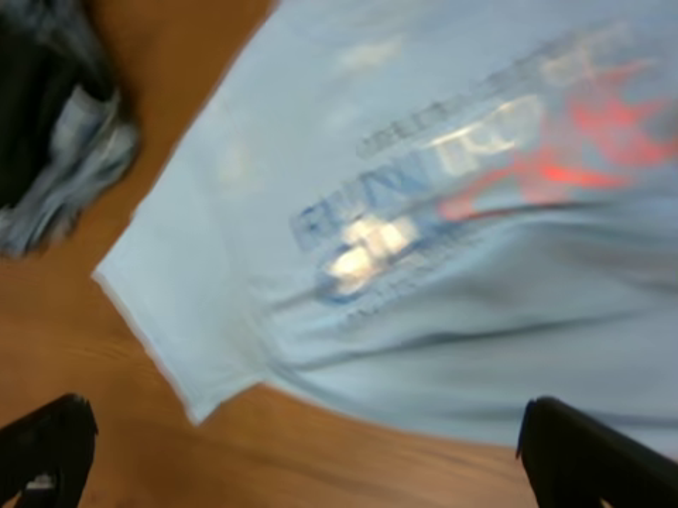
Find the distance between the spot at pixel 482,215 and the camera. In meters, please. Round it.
0.32 meters
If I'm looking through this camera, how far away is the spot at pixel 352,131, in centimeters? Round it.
37 centimeters
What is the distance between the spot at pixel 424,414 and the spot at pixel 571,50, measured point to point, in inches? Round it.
10 inches
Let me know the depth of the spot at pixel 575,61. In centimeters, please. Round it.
31 centimeters
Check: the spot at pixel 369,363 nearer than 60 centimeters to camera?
yes
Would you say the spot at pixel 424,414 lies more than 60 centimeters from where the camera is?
no
